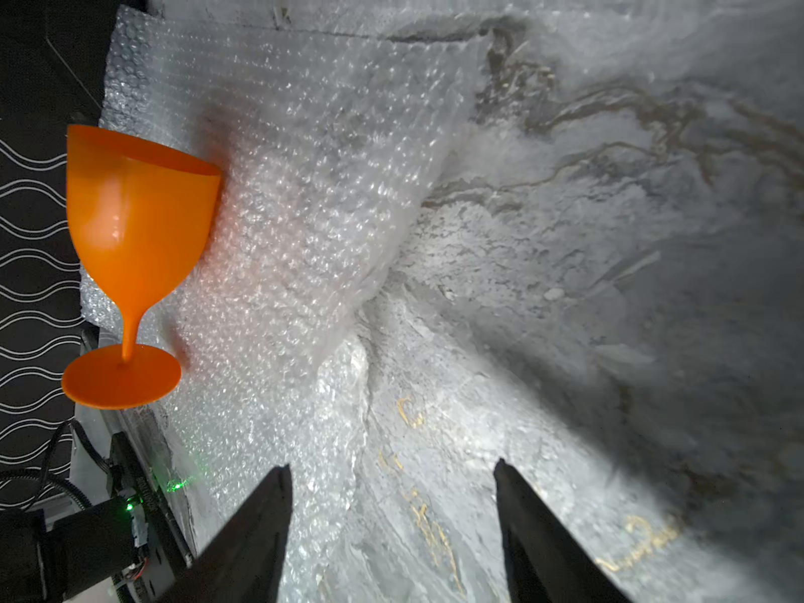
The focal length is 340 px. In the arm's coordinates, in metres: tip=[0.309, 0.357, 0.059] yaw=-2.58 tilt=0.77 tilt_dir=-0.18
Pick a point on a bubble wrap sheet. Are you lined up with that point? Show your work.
Bubble wrap sheet: pixel (324, 120)
Where the gripper would land if it went straight down: (471, 436)
Gap right in the picture ~ -0.074 m
Gap up in the picture ~ 0.135 m
Picture right, in the arm's axes = (cos(yaw), sin(yaw)) = (cos(-2.58), sin(-2.58)) = (-0.846, -0.533)
Picture up, in the arm's axes = (-sin(yaw), cos(yaw)) = (0.533, -0.846)
Move = gap right * picture right + gap up * picture up = -0.074 * (-0.846, -0.533) + 0.135 * (0.533, -0.846) = (0.135, -0.075) m
Target = tip + move = (0.309, 0.357) + (0.135, -0.075) = (0.444, 0.282) m
Length of the move = sqrt(0.135**2 + (-0.075)**2) = 0.154 m
Lined up (within 0.02 m)? 0.154 >= 0.02, so no
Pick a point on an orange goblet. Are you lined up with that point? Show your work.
Orange goblet: pixel (143, 191)
Where the gripper would land if it went straight down: (471, 436)
Gap right in the picture ~ -0.178 m
Gap up in the picture ~ 0.108 m
Picture right, in the arm's axes = (cos(yaw), sin(yaw)) = (cos(-2.58), sin(-2.58)) = (-0.846, -0.533)
Picture up, in the arm's axes = (-sin(yaw), cos(yaw)) = (0.533, -0.846)
Move = gap right * picture right + gap up * picture up = -0.178 * (-0.846, -0.533) + 0.108 * (0.533, -0.846) = (0.208, 0.004) m
Target = tip + move = (0.309, 0.357) + (0.208, 0.004) = (0.517, 0.361) m
Length of the move = sqrt(0.208**2 + 0.004**2) = 0.208 m
Lined up (within 0.02 m)? 0.208 >= 0.02, so no
